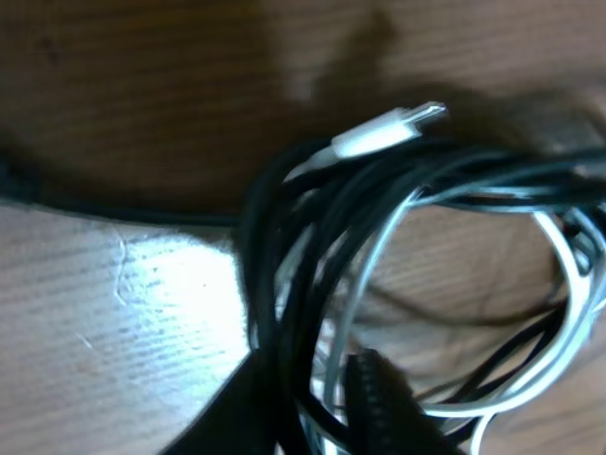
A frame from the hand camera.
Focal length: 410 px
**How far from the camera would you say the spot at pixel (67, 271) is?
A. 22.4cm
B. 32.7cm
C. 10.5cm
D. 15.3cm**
C.

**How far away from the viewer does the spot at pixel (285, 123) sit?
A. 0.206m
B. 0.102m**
B.

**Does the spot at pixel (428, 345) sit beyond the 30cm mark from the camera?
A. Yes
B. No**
B.

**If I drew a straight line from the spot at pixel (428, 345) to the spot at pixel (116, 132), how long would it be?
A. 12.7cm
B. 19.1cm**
A.

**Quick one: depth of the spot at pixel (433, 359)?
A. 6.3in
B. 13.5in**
A.

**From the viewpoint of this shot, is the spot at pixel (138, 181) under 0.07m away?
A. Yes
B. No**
B.

